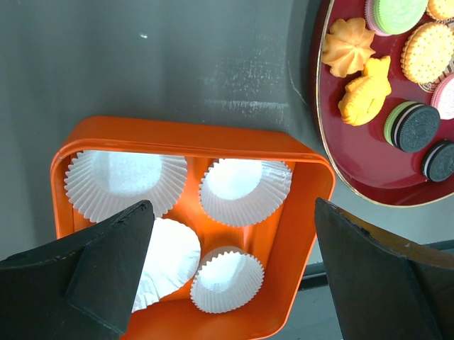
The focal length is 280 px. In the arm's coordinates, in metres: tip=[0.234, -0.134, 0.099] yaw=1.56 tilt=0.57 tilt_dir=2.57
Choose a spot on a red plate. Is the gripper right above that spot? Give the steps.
Red plate: at (384, 173)
Where the gripper would land: (207, 168)
Offset right in the image ≈ 0.196 m
Offset up in the image ≈ -0.043 m
Image right, in the arm's axes = (cos(yaw), sin(yaw)) = (cos(1.56), sin(1.56)) = (0.011, 1.000)
Image up, in the arm's axes = (-sin(yaw), cos(yaw)) = (-1.000, 0.011)
Move = offset right × image right + offset up × image up = 0.196 × (0.011, 1.000) + (-0.043) × (-1.000, 0.011) = (0.045, 0.196) m
Target = tip + move = (0.234, -0.134) + (0.045, 0.196) = (0.279, 0.062) m
Length of the move = √(0.045² + 0.196²) = 0.201 m
Lined up (within 0.02 m)? 0.201 ≥ 0.02, so no
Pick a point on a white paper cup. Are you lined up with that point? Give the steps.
White paper cup: at (242, 191)
Where the gripper would land: (207, 168)
Offset right in the image ≈ 0.035 m
Offset up in the image ≈ -0.036 m
Image right, in the arm's axes = (cos(yaw), sin(yaw)) = (cos(1.56), sin(1.56)) = (0.011, 1.000)
Image up, in the arm's axes = (-sin(yaw), cos(yaw)) = (-1.000, 0.011)
Move = offset right × image right + offset up × image up = 0.035 × (0.011, 1.000) + (-0.036) × (-1.000, 0.011) = (0.036, 0.035) m
Target = tip + move = (0.234, -0.134) + (0.036, 0.035) = (0.270, -0.099) m
Length of the move = √(0.036² + 0.035²) = 0.050 m
Lined up (within 0.02 m)? 0.050 ≥ 0.02, so no
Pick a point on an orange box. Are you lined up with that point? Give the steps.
Orange box: at (279, 241)
Where the gripper would land: (207, 168)
Offset right in the image ≈ 0.073 m
Offset up in the image ≈ -0.094 m
Image right, in the arm's axes = (cos(yaw), sin(yaw)) = (cos(1.56), sin(1.56)) = (0.011, 1.000)
Image up, in the arm's axes = (-sin(yaw), cos(yaw)) = (-1.000, 0.011)
Move = offset right × image right + offset up × image up = 0.073 × (0.011, 1.000) + (-0.094) × (-1.000, 0.011) = (0.095, 0.072) m
Target = tip + move = (0.234, -0.134) + (0.095, 0.072) = (0.329, -0.062) m
Length of the move = √(0.095² + 0.072²) = 0.119 m
Lined up (within 0.02 m)? 0.119 ≥ 0.02, so no
